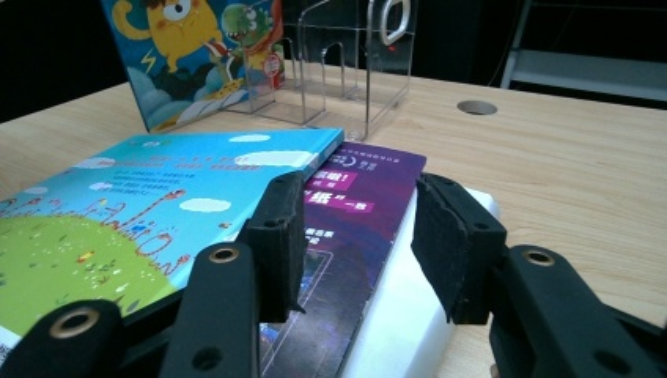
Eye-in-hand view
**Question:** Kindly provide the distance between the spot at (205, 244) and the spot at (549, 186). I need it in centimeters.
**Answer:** approximately 28.7 cm

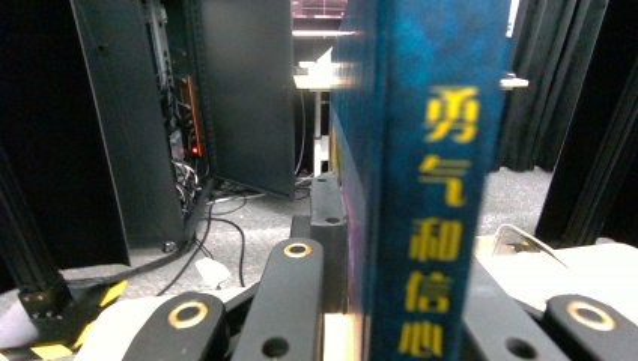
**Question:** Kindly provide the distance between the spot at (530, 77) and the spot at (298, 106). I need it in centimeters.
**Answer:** approximately 155.8 cm

